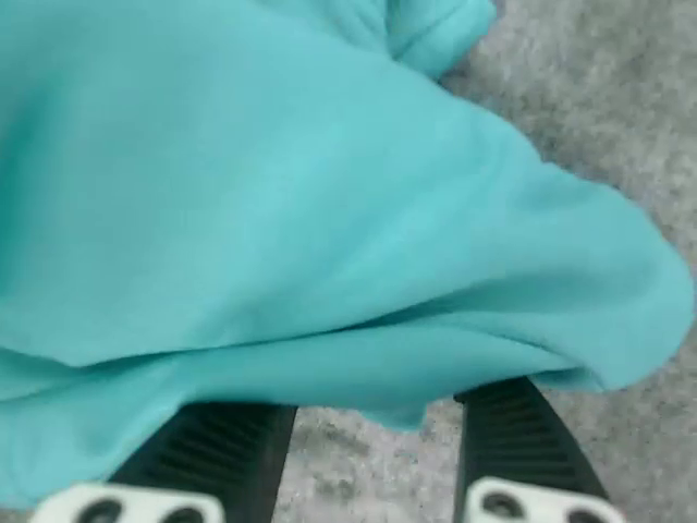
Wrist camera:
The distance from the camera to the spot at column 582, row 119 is 0.117 m.
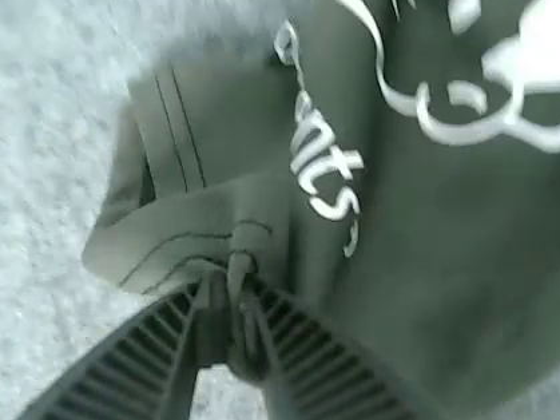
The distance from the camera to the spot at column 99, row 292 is 0.260 m.
